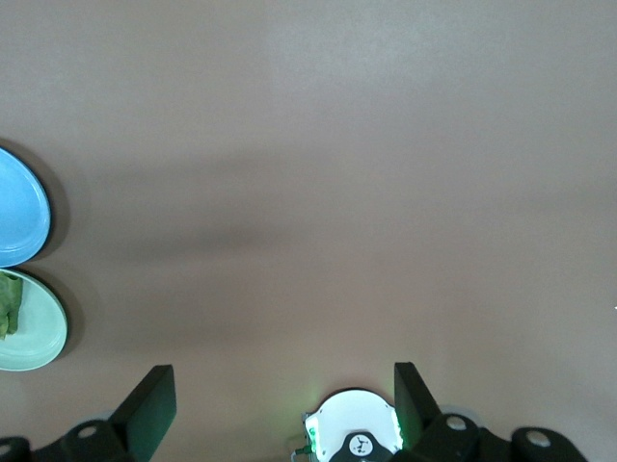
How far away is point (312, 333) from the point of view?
2.164ft

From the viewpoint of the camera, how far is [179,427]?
2.396 ft

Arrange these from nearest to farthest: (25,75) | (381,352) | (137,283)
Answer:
(25,75)
(137,283)
(381,352)

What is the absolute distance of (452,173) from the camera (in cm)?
56.5

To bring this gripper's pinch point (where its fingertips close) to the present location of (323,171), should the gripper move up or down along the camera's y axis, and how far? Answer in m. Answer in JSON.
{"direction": "up", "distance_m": 0.151}

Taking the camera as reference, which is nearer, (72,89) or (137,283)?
(72,89)

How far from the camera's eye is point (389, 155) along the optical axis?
1.816ft

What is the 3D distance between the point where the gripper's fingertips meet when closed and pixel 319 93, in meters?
0.439

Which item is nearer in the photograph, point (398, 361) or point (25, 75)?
point (25, 75)

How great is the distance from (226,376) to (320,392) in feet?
0.591

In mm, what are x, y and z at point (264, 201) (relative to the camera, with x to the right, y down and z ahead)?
(-70, -47, 573)

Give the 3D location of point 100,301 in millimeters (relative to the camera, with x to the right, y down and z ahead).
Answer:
(-356, 118, 628)

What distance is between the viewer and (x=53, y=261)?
1.969ft

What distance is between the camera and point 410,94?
524 millimetres

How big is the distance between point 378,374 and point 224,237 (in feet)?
1.260

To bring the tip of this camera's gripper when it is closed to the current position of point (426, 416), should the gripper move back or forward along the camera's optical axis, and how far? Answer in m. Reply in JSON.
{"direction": "back", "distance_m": 0.051}

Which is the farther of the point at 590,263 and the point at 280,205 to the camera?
the point at 590,263

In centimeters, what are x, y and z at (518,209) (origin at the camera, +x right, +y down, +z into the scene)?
(32.9, -3.7, 58.8)

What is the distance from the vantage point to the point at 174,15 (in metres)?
0.483

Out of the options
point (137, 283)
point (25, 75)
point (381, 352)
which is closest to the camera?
point (25, 75)

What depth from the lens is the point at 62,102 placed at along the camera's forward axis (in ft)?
1.695

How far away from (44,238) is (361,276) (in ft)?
1.623

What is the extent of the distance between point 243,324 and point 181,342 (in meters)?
0.117

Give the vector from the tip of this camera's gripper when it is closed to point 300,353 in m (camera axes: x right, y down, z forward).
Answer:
(-0.008, 0.160, 0.510)

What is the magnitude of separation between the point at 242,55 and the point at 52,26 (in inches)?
9.77

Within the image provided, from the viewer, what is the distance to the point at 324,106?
52.6 cm

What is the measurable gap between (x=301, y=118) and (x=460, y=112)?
0.229 metres
